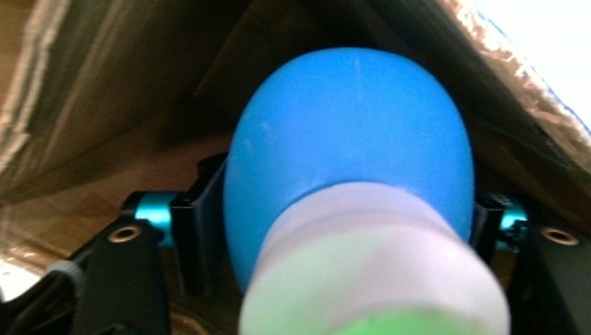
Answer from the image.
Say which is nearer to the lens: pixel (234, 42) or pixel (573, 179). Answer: From the camera's viewpoint, the closer of pixel (234, 42) and pixel (573, 179) is pixel (573, 179).
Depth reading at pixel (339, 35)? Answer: By my estimate, pixel (339, 35) is 18.7 cm from the camera.
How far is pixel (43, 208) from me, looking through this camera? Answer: From where the picture was taken, pixel (43, 208) is about 7.9 cm away.
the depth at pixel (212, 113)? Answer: The range from the camera to pixel (212, 113) is 20.4 cm.
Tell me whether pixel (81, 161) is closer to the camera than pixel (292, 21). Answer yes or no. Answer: yes
